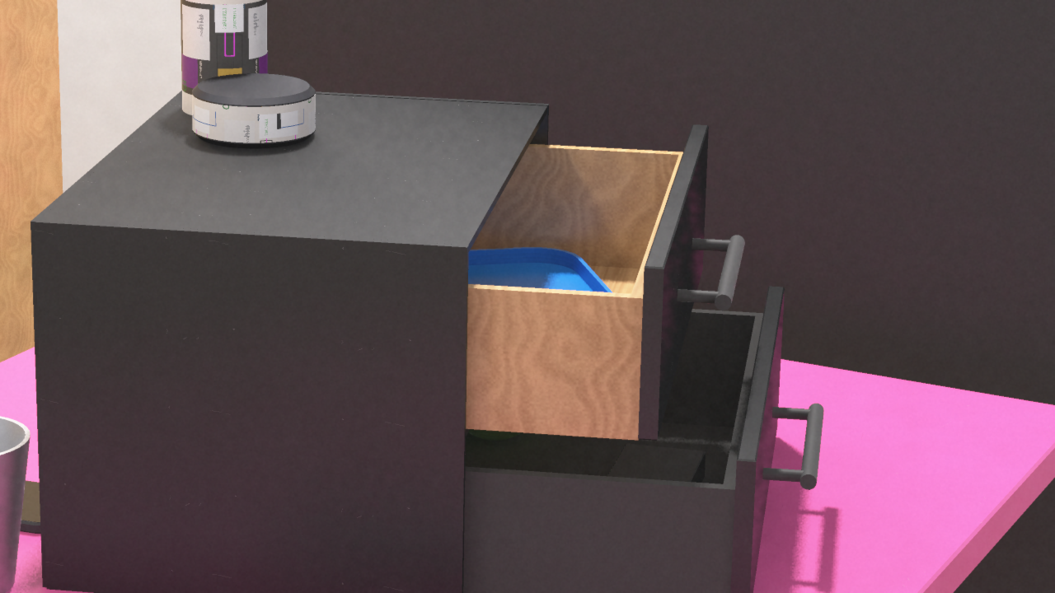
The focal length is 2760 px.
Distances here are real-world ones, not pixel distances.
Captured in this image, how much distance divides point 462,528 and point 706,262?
68.2 cm

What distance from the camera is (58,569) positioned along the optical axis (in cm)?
175.8

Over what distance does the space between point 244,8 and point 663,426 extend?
439 millimetres

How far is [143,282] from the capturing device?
1694 millimetres

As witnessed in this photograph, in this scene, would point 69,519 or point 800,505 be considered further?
point 800,505

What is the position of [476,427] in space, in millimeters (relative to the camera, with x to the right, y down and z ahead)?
(-31, 81, 1702)

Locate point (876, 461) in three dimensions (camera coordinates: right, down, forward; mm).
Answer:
(255, 121, 2018)

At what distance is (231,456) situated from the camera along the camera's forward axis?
5.641 ft

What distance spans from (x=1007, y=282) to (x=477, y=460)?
0.508 m

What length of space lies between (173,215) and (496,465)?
365mm

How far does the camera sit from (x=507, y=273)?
6.566 ft

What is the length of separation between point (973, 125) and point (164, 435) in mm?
791

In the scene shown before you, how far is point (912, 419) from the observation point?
2107 mm

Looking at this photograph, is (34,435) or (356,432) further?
(34,435)

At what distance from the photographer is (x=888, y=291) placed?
2.277m

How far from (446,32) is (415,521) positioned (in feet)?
2.546

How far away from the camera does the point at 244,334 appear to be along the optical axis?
5.560ft

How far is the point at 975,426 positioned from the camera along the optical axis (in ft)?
6.877

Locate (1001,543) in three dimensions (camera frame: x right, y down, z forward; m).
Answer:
(0.393, 0.205, 2.291)

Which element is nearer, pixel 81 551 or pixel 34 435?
pixel 81 551

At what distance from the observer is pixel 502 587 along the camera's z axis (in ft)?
5.680
